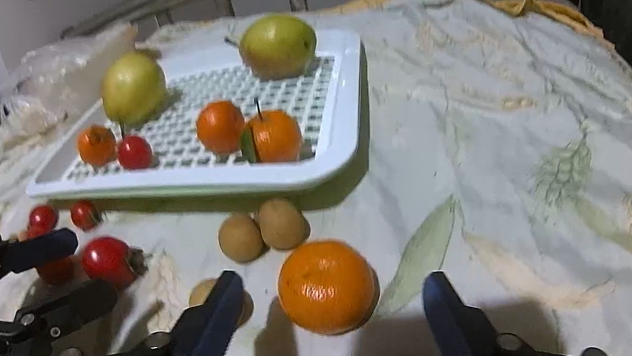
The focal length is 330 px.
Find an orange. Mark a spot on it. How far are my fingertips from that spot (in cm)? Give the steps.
Where the fingertips would meet: pixel (331, 281), depth: about 12.9 cm
Orange: pixel (326, 286), depth: about 12.3 cm
Ahead = object depth - fingertip depth = 12.3 - 12.9 = -0.6 cm
Right of the fingertips: about -0.2 cm
Down from the fingertips: about 0.0 cm
Total distance = sqrt(ahead^2 + right^2 + down^2) = sqrt((-0.6)^2 + (-0.2)^2 + 0.0^2) = 0.6 cm
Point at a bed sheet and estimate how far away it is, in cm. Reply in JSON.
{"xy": [516, 134], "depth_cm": 20.6}
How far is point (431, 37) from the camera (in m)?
0.34
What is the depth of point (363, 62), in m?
0.31
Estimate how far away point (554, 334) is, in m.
0.11
